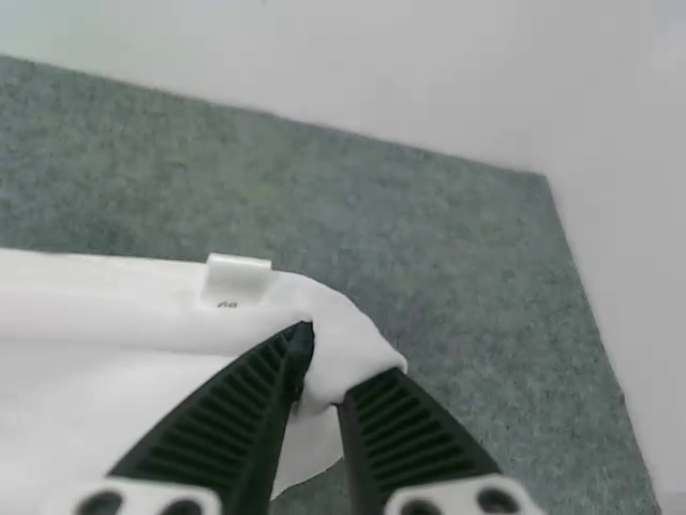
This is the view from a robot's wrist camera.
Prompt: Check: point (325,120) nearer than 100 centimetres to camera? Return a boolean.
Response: True

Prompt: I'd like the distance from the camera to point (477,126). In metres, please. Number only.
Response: 0.604

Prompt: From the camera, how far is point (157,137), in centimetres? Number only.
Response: 46.8

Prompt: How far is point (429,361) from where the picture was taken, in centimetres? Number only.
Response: 45.1

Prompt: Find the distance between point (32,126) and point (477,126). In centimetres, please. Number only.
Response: 47.5

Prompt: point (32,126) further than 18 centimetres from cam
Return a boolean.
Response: True

